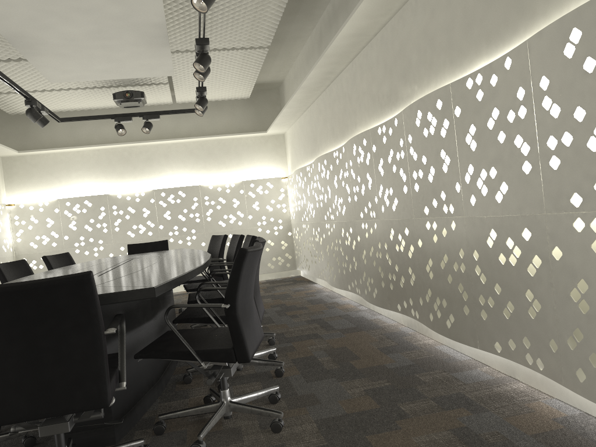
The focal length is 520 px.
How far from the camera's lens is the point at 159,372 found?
9.03 feet

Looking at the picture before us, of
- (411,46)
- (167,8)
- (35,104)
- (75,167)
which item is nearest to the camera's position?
(411,46)

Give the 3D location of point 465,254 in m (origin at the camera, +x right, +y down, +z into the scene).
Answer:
(0.83, 0.15, 2.55)

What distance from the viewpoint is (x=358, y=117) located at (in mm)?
4090

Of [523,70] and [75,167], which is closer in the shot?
[523,70]

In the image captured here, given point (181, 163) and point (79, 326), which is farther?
point (181, 163)

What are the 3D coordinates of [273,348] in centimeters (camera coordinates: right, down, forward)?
(-15, 75, 309)

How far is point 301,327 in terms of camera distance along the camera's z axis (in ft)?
12.9

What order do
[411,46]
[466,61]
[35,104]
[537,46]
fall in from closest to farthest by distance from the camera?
[537,46]
[466,61]
[411,46]
[35,104]

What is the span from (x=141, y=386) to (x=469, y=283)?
1663 millimetres

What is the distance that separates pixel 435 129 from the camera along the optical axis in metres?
2.69

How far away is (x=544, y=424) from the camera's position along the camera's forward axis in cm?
187

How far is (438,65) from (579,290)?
4.73 ft

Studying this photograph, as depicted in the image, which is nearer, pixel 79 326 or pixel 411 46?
pixel 79 326

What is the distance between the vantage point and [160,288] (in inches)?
76.7

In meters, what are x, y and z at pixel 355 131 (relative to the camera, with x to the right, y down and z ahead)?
(0.47, -0.75, 4.21)

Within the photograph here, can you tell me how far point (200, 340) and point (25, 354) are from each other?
69 cm

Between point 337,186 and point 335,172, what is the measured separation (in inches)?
5.2

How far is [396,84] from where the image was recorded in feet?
10.8

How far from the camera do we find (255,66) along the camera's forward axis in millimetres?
5520

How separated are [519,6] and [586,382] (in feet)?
4.72

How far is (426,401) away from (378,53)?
7.69ft

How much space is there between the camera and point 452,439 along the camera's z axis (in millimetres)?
1842
